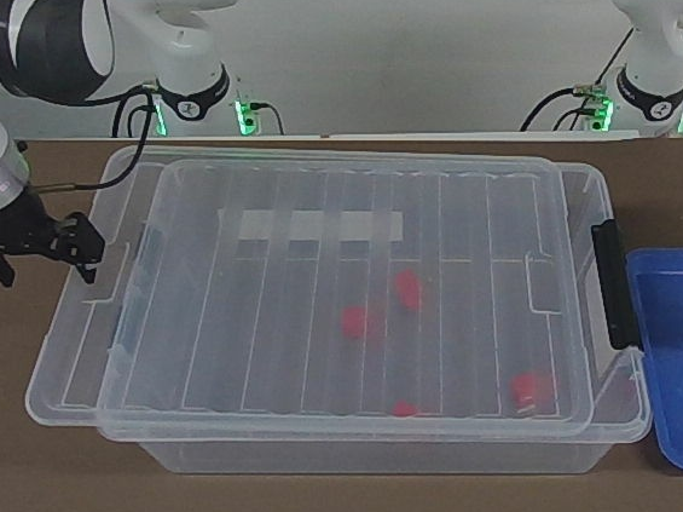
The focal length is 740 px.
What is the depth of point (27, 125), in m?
1.976
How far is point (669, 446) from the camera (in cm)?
91.6
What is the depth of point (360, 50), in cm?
184.5
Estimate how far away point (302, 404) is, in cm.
76.6
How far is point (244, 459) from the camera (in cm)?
91.3
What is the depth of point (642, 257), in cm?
107.9
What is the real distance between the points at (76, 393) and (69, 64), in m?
0.330
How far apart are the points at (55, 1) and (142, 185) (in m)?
0.322
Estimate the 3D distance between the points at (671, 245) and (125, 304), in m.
0.773
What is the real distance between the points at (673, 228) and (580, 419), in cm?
48.8
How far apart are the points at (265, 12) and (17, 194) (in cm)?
118.0
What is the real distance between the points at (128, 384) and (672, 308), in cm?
71.9
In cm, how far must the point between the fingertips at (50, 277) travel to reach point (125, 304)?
9.9
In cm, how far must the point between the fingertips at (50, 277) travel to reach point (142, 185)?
16.0
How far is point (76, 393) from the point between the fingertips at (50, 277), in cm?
16.8
